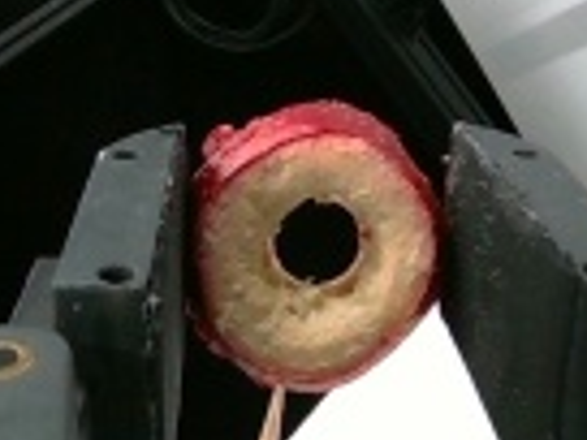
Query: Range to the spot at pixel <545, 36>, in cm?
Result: approximately 162.0 cm
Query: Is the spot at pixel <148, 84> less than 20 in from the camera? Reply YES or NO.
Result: NO
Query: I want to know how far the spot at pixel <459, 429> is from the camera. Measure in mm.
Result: approximately 458 mm
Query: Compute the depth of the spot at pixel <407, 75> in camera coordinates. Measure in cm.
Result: approximately 137.1 cm
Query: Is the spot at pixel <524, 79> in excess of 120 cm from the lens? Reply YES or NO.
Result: YES
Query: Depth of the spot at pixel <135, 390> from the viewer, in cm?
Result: approximately 7.3 cm
